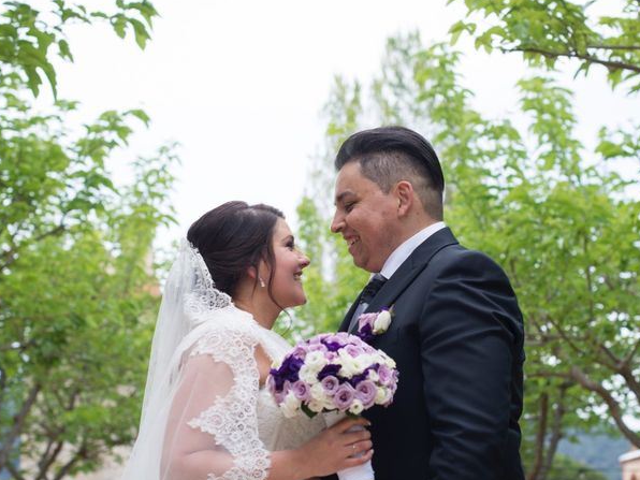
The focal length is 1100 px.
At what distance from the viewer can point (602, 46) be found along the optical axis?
723cm

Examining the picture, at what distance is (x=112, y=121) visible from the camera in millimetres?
13581

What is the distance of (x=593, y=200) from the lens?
13.9m

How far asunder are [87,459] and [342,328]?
25.0 m

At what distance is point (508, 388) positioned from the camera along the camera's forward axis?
3335mm

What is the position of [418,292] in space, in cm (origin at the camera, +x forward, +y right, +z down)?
(365, 33, 18)

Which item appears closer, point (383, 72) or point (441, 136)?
point (441, 136)

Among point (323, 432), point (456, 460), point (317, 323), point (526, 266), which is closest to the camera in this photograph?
point (456, 460)

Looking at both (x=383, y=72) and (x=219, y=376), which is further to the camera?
(x=383, y=72)

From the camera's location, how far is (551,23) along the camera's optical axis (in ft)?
23.5

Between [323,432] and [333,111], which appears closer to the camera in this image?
[323,432]

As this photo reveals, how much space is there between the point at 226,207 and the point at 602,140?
10.9 m

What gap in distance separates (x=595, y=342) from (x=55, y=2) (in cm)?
952

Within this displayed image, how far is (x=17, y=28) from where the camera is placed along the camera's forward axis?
621 centimetres

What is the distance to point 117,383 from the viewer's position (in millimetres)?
22498

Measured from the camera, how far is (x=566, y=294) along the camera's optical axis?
45.5 ft

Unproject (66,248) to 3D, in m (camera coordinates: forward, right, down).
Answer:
(20.83, -4.79, 0.16)

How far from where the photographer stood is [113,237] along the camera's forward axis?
22.0 metres

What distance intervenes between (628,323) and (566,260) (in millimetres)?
1658

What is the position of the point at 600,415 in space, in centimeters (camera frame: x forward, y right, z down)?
(2086, 537, 335)

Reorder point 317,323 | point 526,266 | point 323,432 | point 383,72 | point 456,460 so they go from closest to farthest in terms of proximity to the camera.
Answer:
1. point 456,460
2. point 323,432
3. point 526,266
4. point 317,323
5. point 383,72

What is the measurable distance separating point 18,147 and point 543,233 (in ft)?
21.9

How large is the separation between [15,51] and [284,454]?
3.20 meters
